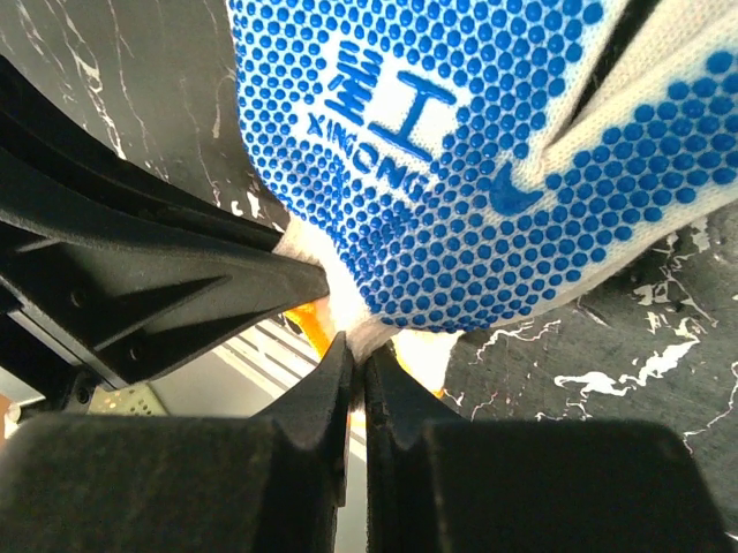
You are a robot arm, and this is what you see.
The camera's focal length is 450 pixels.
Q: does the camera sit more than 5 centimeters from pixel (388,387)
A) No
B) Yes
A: B
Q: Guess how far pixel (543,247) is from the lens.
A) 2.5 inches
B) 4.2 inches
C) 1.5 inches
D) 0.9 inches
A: B
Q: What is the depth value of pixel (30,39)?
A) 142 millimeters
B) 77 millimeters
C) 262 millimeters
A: C
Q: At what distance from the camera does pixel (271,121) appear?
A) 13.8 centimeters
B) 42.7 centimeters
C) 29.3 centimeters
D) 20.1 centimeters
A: A
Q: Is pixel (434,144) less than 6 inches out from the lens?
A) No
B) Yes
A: B
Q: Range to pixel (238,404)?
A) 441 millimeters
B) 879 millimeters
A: A
